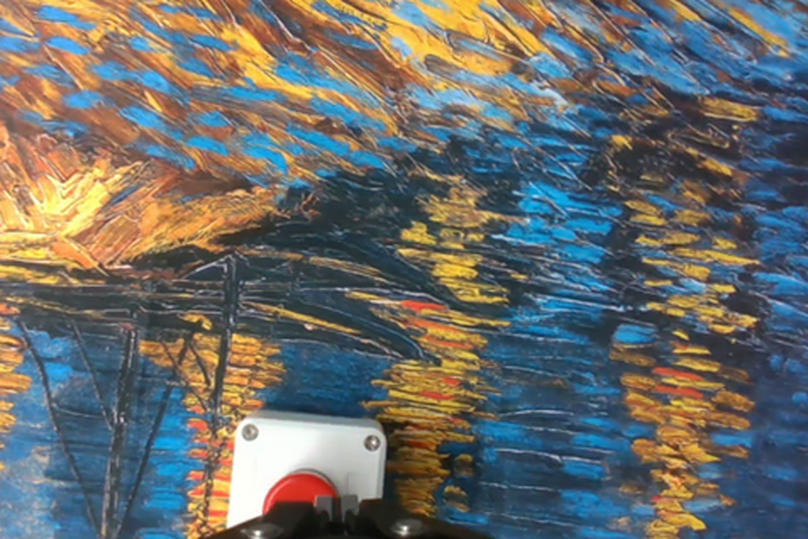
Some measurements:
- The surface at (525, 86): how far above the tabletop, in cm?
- About 0.0 cm
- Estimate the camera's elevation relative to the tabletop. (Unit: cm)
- About 39.8 cm
